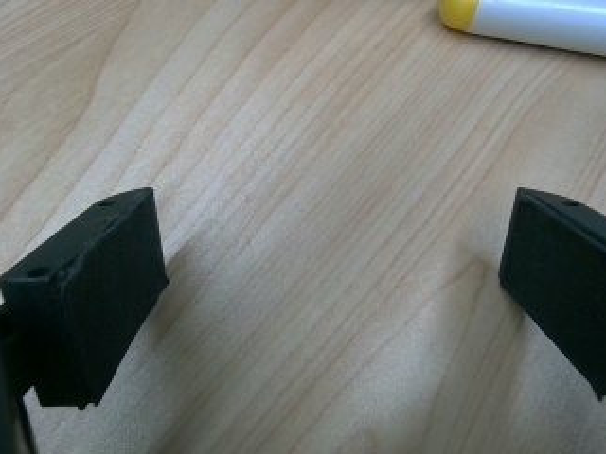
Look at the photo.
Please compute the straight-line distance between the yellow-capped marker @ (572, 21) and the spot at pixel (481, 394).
roughly 108 mm
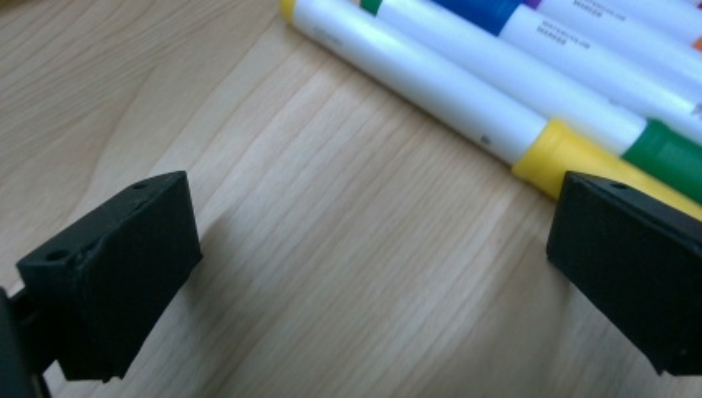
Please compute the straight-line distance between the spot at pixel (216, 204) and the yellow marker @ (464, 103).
roughly 75 mm
